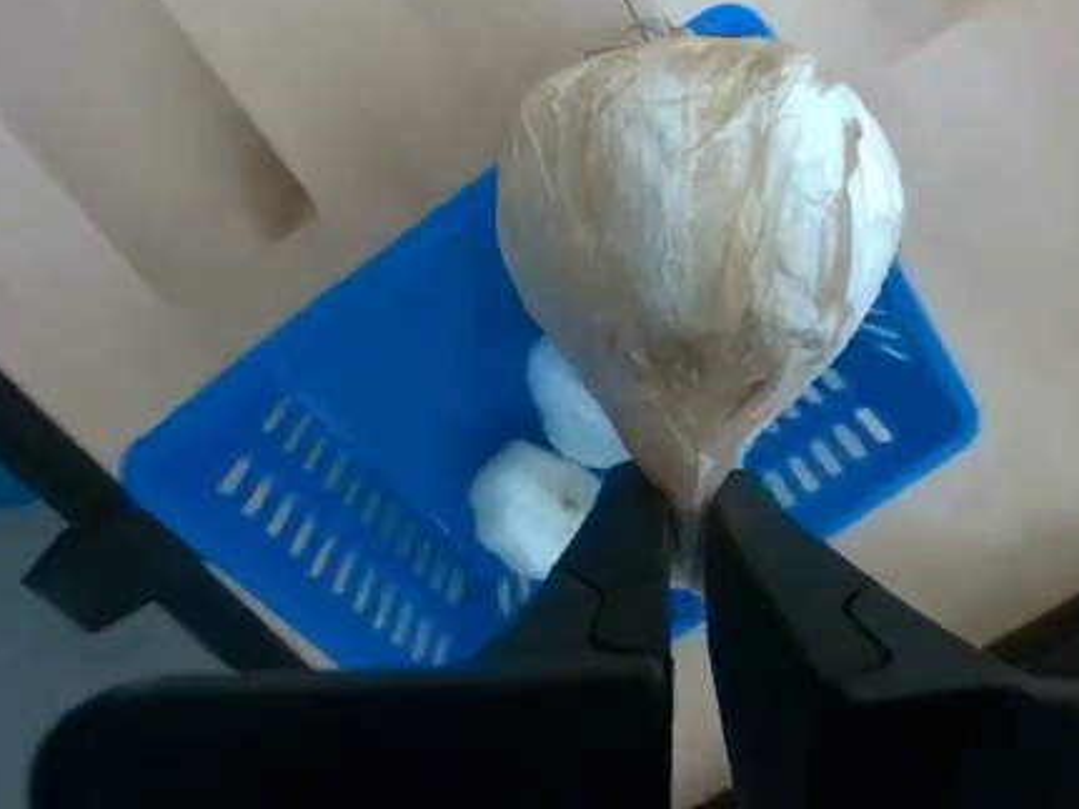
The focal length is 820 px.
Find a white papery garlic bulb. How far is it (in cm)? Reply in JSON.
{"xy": [694, 224], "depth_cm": 8.9}
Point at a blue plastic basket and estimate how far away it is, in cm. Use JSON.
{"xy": [361, 509], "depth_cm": 21.3}
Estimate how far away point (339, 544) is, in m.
0.199
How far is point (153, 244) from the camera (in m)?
0.197
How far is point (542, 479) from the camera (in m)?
0.204
